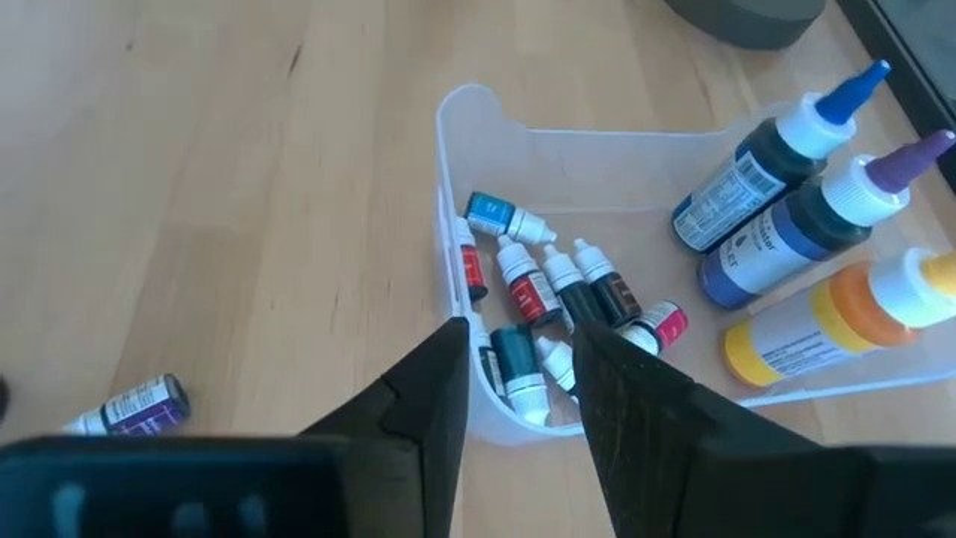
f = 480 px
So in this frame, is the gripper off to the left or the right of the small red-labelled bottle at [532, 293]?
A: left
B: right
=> A: left
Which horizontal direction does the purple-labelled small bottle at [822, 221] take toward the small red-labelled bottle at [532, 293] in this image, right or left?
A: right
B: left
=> B: left
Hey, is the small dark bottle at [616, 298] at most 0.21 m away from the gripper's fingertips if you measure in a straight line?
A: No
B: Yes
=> B: Yes
